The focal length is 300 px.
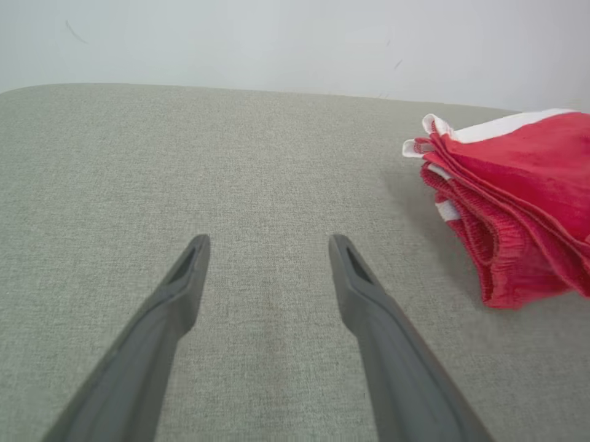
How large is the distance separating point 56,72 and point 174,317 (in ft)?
2.026

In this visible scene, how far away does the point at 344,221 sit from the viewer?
22.4 cm

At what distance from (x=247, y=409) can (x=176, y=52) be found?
535mm

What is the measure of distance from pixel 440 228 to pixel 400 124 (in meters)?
0.160

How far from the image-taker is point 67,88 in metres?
0.336

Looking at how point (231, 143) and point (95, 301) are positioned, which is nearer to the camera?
point (95, 301)

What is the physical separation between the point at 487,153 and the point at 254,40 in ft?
1.415

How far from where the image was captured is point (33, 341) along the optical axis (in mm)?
143

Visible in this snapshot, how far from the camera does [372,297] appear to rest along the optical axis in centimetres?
7.9

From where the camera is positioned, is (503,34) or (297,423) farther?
(503,34)

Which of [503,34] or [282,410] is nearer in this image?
[282,410]

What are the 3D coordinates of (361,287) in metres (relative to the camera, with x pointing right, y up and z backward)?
(0.017, -0.018, -0.082)

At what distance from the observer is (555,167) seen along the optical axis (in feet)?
0.640

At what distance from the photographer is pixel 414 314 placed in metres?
0.189

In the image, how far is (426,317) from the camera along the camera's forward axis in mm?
189

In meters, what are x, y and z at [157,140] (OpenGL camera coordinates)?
(-0.127, 0.075, -0.262)

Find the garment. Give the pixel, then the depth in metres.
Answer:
(536, 196), 0.183 metres

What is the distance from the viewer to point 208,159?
0.249 meters
